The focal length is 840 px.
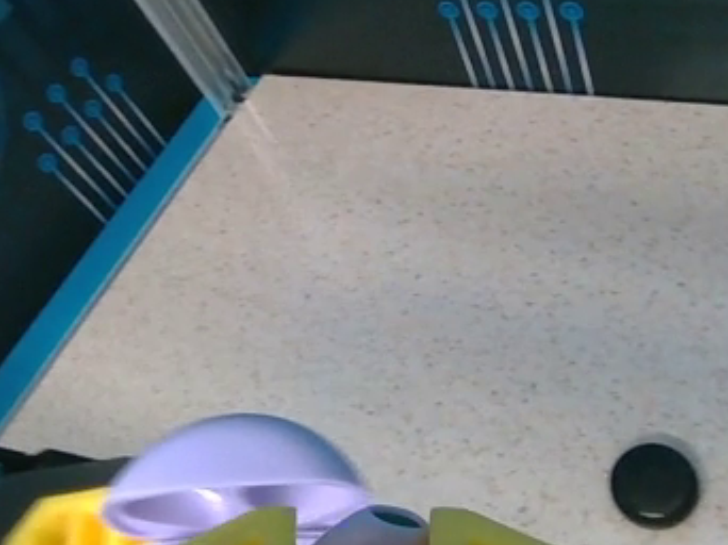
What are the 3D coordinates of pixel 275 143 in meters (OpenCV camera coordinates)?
(-0.088, -0.128, 0.825)

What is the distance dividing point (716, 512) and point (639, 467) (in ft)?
0.151

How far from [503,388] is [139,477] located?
44.5 cm

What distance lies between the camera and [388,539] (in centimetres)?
9.6

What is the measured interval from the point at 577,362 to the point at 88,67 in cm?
55.9

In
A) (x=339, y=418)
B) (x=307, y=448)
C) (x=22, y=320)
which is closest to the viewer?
(x=307, y=448)

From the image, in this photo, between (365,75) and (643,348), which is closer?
(643,348)

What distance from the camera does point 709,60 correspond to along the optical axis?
0.614m

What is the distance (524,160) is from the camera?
68.2cm

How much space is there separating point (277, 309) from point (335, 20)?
290 millimetres

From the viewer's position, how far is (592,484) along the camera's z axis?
0.505 metres

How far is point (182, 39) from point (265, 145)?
16.5 centimetres

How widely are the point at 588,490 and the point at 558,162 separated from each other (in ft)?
0.900

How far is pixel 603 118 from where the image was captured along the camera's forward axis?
2.223 ft

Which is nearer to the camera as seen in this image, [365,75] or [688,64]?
[688,64]

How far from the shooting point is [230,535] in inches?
3.27

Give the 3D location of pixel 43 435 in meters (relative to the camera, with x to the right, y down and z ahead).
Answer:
(-0.274, 0.139, 0.710)

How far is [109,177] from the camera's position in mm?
865

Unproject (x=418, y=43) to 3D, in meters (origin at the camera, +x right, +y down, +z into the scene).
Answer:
(0.049, -0.209, 0.755)

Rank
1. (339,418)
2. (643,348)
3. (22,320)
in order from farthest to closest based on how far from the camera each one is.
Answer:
(22,320)
(339,418)
(643,348)

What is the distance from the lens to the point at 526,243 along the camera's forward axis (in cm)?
63.2

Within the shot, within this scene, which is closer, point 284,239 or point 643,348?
point 643,348

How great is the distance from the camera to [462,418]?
56.5cm
